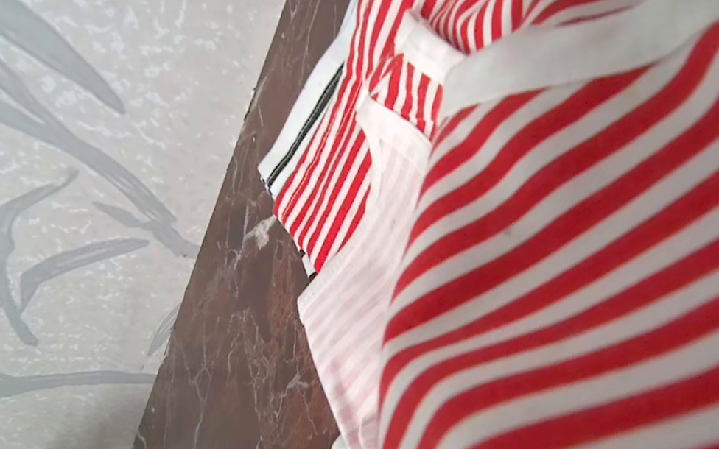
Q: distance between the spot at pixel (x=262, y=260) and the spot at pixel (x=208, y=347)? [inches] 5.1 in
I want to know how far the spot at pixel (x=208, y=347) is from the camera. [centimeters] That's 46.9 cm.
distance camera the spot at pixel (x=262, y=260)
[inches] That's 15.5 in.
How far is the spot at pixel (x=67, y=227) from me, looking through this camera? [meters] Approximately 0.487 m.
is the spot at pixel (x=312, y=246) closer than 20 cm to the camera no
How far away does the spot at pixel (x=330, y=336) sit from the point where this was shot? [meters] 0.242 m or so.
